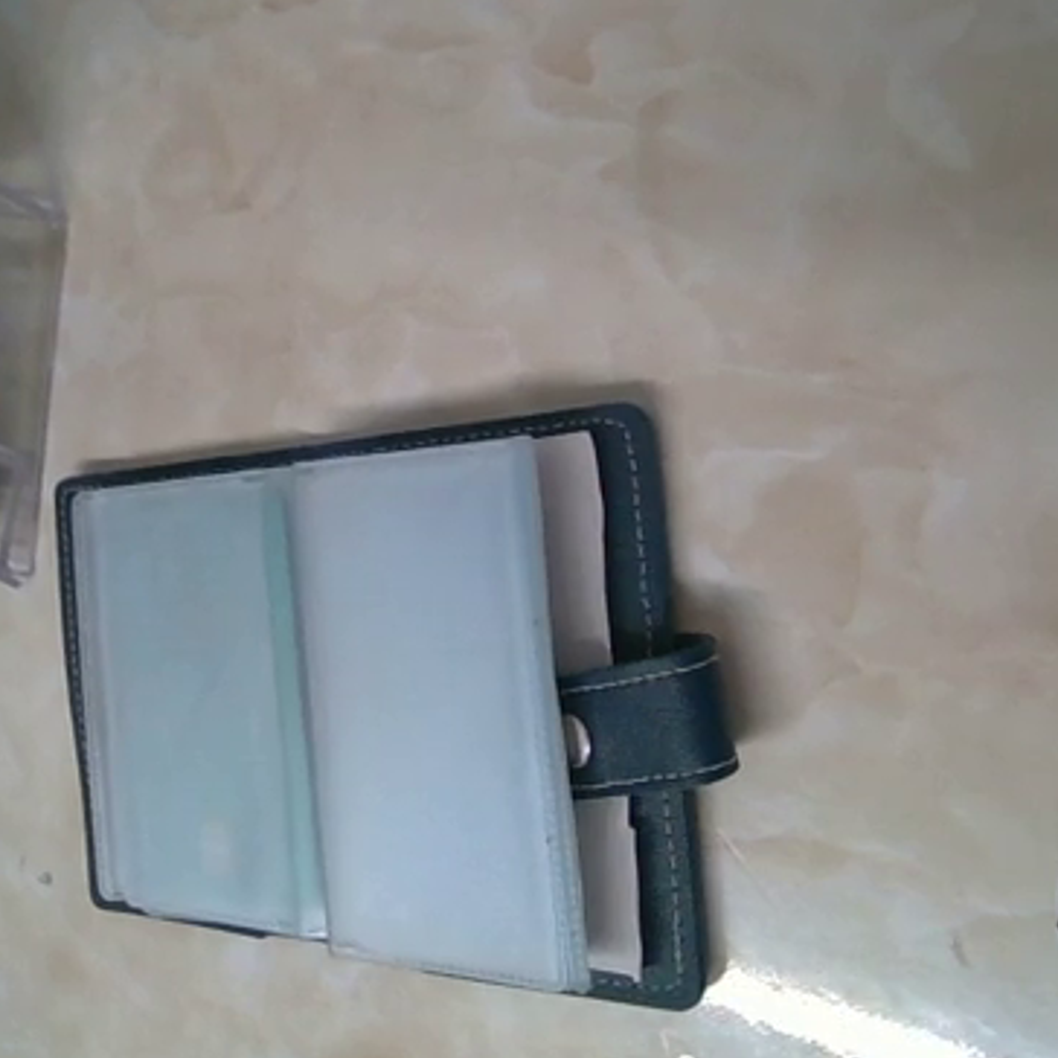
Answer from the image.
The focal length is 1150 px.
Give your best guess for how wide the card holder located at (329, 646) is.
A: 98.0 cm
B: 9.9 cm
C: 45.6 cm
D: 21.3 cm
B
How far away does the card holder located at (329, 646) sit from the point where this was shot?
A: 22.6 cm
B: 35.5 cm
A
